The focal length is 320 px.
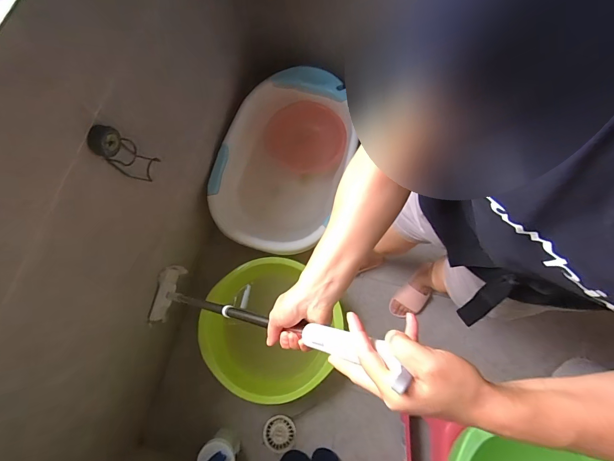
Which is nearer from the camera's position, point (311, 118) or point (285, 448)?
point (285, 448)

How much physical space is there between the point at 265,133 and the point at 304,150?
17.6 centimetres

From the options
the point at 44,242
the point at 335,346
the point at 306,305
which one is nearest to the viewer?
the point at 335,346

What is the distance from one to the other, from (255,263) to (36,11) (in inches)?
32.79

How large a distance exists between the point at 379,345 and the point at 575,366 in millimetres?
1164

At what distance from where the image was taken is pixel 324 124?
4.391ft

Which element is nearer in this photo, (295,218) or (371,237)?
(371,237)

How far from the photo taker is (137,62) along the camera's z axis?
801mm

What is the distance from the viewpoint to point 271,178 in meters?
1.289

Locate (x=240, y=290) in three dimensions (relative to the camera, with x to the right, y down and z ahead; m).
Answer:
(-0.232, 0.208, 1.101)

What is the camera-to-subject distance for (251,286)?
1.113 meters

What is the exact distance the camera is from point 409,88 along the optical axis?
350mm

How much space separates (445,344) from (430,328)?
0.077 metres

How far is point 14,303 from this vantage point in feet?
1.666

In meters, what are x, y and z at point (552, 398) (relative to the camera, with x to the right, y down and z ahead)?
(0.199, 0.136, 0.271)

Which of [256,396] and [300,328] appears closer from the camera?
[300,328]

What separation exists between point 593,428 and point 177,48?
1.056 metres

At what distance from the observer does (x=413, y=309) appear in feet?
4.015

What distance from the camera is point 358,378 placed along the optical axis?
0.321m

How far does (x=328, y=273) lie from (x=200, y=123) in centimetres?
87.7

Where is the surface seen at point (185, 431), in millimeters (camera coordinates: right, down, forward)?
(-413, 676, 1078)

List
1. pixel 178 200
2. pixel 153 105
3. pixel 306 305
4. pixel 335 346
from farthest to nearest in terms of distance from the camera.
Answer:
pixel 178 200
pixel 153 105
pixel 306 305
pixel 335 346

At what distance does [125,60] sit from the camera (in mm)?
776
